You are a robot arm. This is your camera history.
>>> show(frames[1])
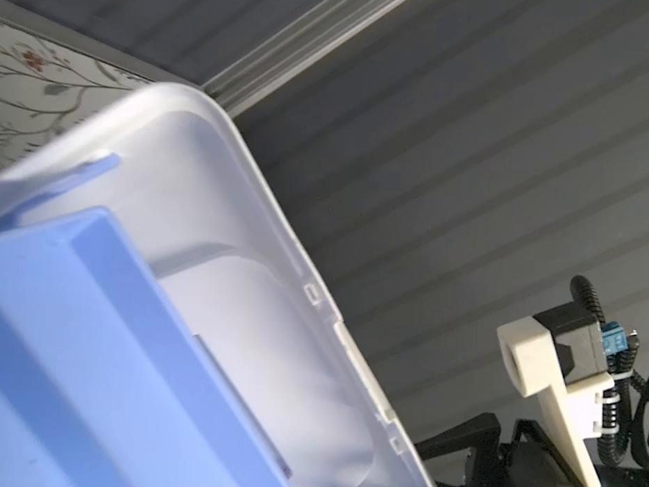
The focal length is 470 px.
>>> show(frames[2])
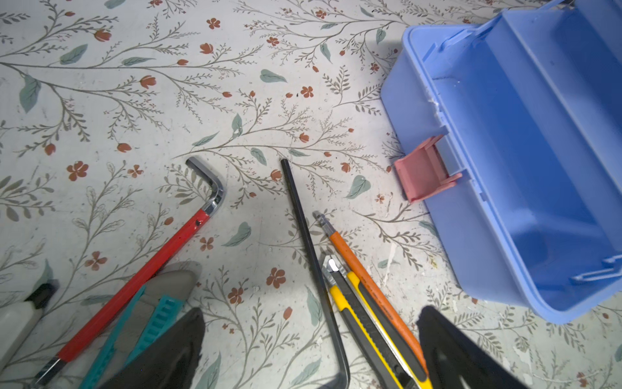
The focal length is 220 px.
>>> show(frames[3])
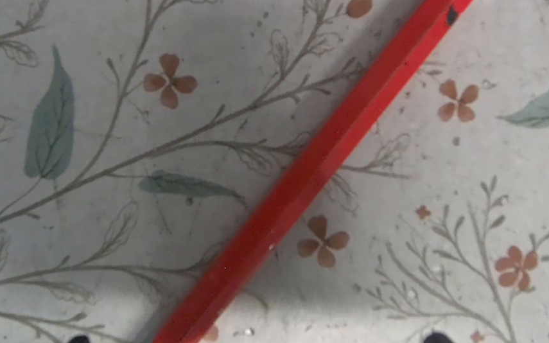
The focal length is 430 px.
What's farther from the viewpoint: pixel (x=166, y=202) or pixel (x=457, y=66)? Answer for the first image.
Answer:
Pixel (x=457, y=66) is the more distant one.
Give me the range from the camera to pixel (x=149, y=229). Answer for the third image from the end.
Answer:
Somewhere near 20.3 centimetres.
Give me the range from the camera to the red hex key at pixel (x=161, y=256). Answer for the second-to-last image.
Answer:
Depth: 17.7 centimetres.
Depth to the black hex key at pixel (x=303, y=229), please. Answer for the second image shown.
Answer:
Depth: 20.6 centimetres.
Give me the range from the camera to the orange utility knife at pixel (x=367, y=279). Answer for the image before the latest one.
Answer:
It's roughly 20.1 centimetres from the lens.
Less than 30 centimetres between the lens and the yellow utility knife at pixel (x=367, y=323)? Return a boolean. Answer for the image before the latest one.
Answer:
True
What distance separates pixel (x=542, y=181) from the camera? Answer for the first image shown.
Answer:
55.4 centimetres.
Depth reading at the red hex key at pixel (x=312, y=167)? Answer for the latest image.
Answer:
Its depth is about 11.9 centimetres.
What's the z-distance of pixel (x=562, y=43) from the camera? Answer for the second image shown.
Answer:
I'd say 24.7 centimetres.
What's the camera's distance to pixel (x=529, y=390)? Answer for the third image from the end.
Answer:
The camera is 21.4 centimetres from pixel (x=529, y=390).
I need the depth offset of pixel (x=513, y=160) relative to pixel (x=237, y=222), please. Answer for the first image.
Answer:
About 36.4 centimetres further away.
